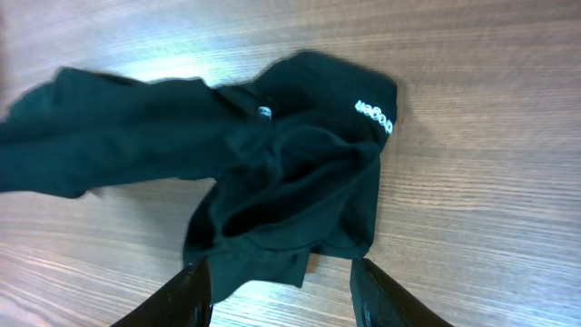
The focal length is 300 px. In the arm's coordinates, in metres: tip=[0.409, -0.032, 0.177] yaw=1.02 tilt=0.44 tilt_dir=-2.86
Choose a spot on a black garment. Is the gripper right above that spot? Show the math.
Black garment: pixel (273, 134)
Going straight down, the gripper lands at: (354, 177)
Error right in the image ≈ -0.076 m
Error up in the image ≈ 0.036 m
Image right, in the arm's axes = (cos(yaw), sin(yaw)) = (cos(1.02), sin(1.02)) = (0.523, 0.852)
Image up, in the arm's axes = (-sin(yaw), cos(yaw)) = (-0.852, 0.523)
Move = error right * image right + error up * image up = -0.076 * (0.523, 0.852) + 0.036 * (-0.852, 0.523) = (-0.070, -0.046) m
New position = tip + move = (0.409, -0.032) + (-0.070, -0.046) = (0.339, -0.078) m
Length of the move = sqrt((-0.070)^2 + (-0.046)^2) = 0.084 m
Lined up (within 0.02 m)? 0.084 >= 0.02, so no
